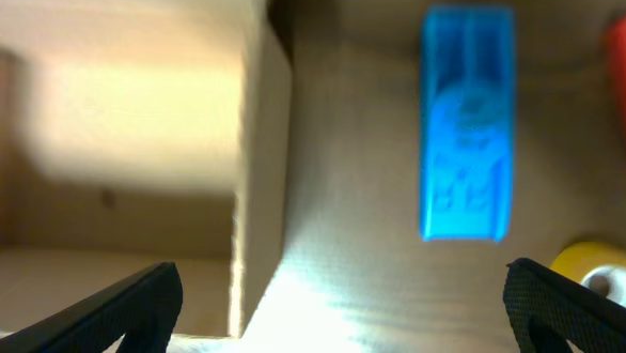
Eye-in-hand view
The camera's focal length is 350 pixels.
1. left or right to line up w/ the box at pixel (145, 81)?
left
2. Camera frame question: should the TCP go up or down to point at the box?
up
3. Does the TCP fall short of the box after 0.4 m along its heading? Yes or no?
no
